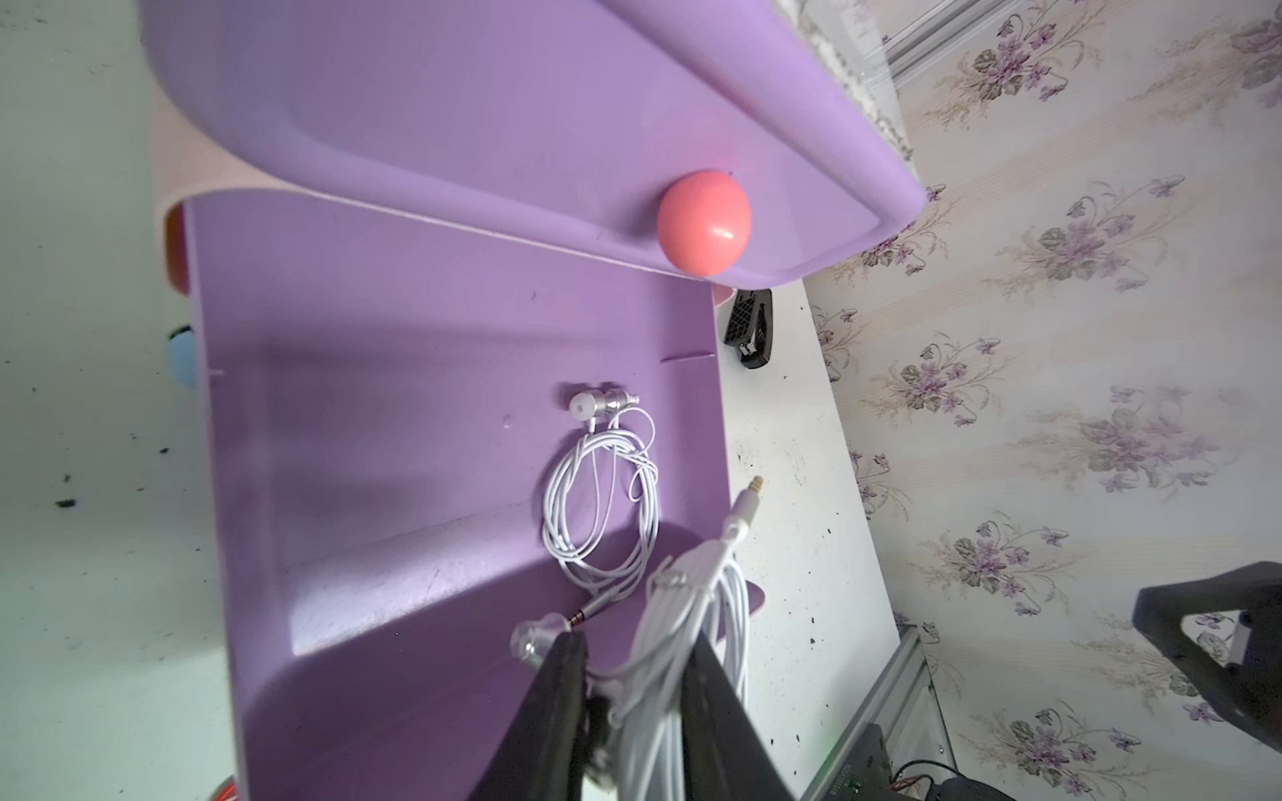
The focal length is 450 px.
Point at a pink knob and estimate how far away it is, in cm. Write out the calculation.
Position in the image: (705, 212)
Edges: (658, 223), (750, 223)
Apparent size = 750 - 658 = 92 px
Actual size ≈ 2.2 cm
Depth = focal length * actual size / apparent size = 450 * 2.2 / 92 = 10.8 cm
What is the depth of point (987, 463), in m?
0.602
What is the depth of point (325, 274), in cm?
14.3
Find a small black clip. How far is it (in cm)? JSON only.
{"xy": [750, 324], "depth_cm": 47.5}
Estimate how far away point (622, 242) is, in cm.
12.6
